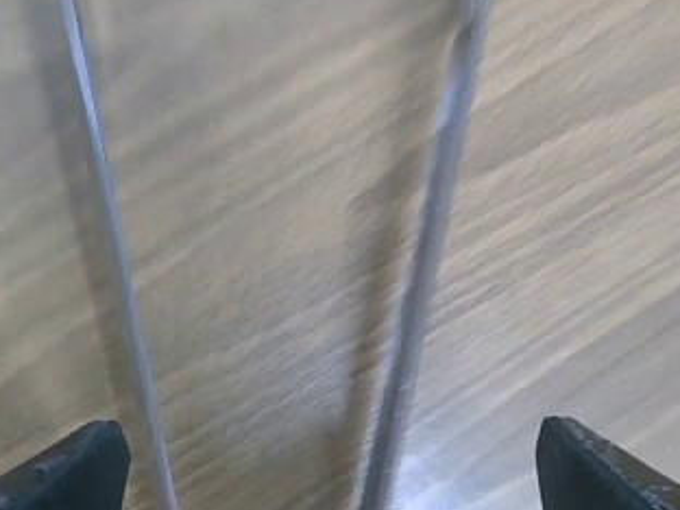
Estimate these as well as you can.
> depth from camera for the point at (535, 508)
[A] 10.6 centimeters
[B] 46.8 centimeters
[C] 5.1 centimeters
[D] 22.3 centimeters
D
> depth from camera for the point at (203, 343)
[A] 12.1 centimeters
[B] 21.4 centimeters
B
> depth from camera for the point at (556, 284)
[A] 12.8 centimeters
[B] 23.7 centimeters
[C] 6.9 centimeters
B
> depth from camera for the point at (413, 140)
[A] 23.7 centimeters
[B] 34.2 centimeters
A
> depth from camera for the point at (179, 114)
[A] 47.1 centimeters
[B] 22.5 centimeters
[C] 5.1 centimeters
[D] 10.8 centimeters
B
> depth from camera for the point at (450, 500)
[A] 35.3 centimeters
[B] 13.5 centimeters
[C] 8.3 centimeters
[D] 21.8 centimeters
D
